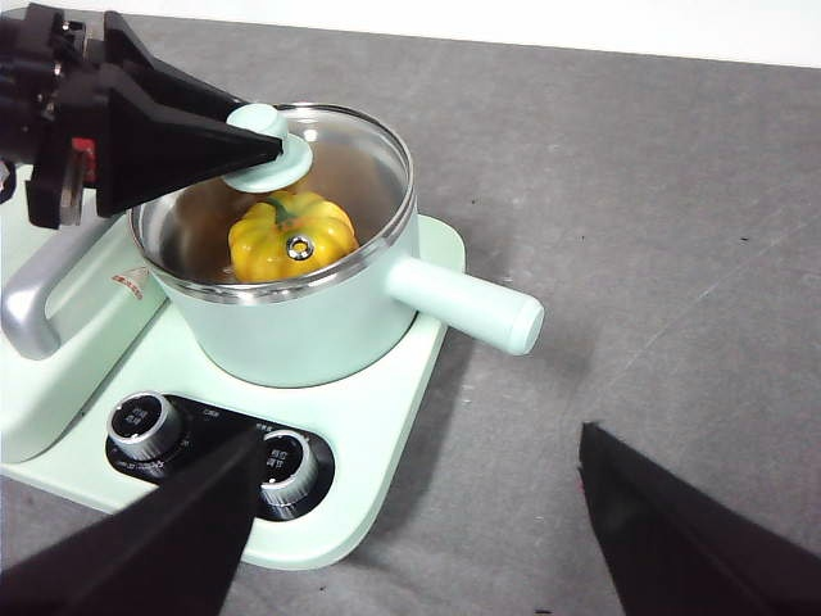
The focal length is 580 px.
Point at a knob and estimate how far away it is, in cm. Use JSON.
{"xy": [144, 424], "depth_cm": 30.9}
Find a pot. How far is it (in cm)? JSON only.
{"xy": [312, 327], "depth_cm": 30.2}
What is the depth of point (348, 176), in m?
0.372
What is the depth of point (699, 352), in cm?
40.7
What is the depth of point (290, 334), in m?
0.303
